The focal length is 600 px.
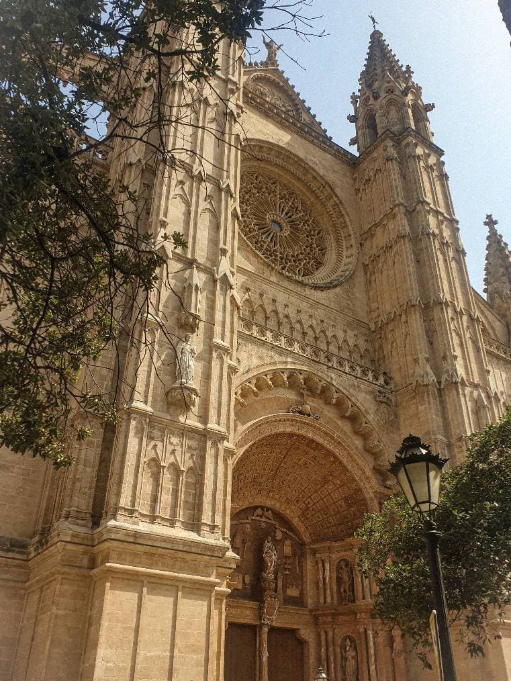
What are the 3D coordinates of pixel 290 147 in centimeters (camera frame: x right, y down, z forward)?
(132, -727, 2243)

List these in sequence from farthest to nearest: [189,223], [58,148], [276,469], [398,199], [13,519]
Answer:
[398,199] → [276,469] → [189,223] → [13,519] → [58,148]

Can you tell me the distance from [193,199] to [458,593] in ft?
34.1

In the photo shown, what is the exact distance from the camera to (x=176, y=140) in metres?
14.9

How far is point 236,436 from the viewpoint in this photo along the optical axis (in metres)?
14.6

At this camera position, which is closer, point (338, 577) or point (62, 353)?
point (62, 353)

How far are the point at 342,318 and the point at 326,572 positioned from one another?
311 inches

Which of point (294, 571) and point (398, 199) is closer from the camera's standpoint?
point (294, 571)

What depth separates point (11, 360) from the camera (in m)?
6.24

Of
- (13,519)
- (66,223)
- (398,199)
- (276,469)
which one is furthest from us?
(398,199)

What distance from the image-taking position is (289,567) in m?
16.6

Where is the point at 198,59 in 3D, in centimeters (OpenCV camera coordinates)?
(-55, -273, 581)

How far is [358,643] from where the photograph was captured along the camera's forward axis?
49.3ft

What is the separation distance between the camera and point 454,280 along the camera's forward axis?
2120cm

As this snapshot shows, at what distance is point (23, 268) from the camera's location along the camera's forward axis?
5786 millimetres

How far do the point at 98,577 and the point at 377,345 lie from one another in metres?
12.9

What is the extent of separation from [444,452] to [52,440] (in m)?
12.8

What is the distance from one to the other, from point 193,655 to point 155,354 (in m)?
5.60

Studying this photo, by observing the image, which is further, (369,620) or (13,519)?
(369,620)

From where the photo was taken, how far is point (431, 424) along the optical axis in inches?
677

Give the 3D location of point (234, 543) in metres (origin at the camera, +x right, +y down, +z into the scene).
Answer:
(-0.55, 5.42, 15.89)

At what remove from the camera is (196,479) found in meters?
11.5

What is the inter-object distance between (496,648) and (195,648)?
26.0 ft
